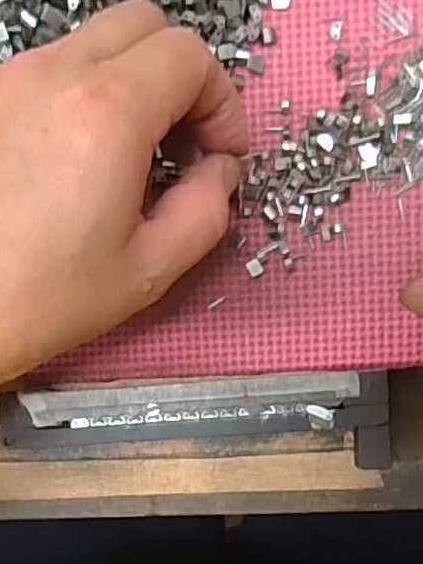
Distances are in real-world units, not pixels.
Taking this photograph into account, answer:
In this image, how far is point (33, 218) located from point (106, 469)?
0.432 ft

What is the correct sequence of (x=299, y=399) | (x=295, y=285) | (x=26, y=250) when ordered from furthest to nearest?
(x=295, y=285)
(x=299, y=399)
(x=26, y=250)

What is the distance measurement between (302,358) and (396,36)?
12.6 cm

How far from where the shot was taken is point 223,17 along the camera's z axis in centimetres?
25.9

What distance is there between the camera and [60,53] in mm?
183

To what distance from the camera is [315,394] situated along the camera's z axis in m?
0.23

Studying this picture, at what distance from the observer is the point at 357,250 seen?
0.25m

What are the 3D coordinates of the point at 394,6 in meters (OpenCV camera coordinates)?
(0.069, -0.099, 0.266)

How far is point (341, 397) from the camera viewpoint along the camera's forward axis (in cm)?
22.9

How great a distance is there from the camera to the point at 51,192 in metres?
0.17

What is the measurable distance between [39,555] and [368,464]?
319 mm

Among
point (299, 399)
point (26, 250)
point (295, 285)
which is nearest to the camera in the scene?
point (26, 250)

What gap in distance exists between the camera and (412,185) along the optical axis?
25.5cm

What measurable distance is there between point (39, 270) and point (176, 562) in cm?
35.5

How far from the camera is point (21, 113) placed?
0.573 feet

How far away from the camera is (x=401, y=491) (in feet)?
0.82

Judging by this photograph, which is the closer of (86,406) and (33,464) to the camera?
(86,406)

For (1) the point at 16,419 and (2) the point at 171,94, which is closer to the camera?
(2) the point at 171,94

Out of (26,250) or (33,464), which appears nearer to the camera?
(26,250)

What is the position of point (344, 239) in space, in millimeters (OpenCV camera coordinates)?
(52, -14, 254)

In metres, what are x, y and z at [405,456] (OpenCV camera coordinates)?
(0.083, 0.075, 0.254)

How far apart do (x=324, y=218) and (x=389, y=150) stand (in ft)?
0.11

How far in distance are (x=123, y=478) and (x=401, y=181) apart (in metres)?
0.17
